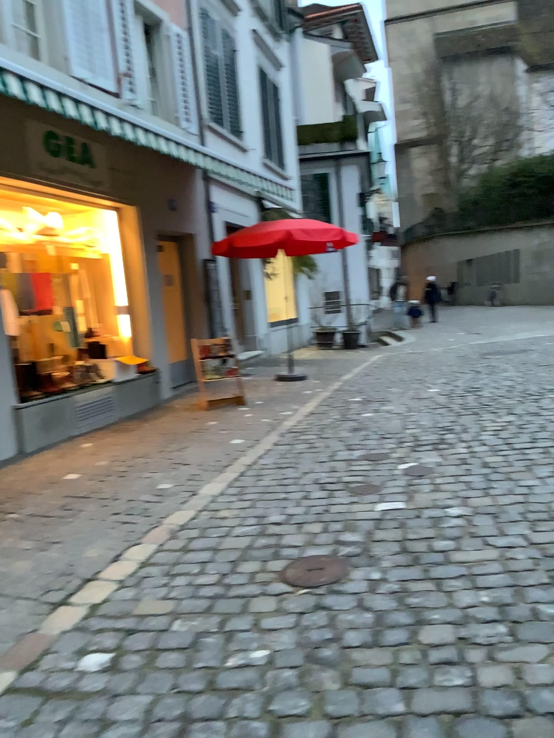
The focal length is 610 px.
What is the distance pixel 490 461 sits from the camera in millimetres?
3971

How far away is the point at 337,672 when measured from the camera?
202cm

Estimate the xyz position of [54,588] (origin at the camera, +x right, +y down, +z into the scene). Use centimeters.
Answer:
(-102, 106, 285)

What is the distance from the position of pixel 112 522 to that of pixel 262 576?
1.21 m

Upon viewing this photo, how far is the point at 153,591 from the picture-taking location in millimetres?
2750

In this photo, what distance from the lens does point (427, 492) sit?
3557 millimetres

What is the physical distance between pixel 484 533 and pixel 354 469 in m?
1.33

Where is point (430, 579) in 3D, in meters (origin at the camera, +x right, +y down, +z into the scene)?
(0.64, 0.91, 2.54)

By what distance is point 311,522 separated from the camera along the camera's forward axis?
11.0 ft

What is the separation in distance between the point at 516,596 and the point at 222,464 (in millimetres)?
2572

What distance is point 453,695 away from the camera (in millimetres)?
1836

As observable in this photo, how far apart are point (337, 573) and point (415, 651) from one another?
667 millimetres

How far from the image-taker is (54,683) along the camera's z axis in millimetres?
2170

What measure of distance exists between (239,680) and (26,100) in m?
3.30

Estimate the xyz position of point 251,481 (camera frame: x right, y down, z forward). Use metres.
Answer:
(-0.17, 0.81, 4.12)

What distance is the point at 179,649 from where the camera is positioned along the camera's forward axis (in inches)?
89.6

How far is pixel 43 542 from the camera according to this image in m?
3.36
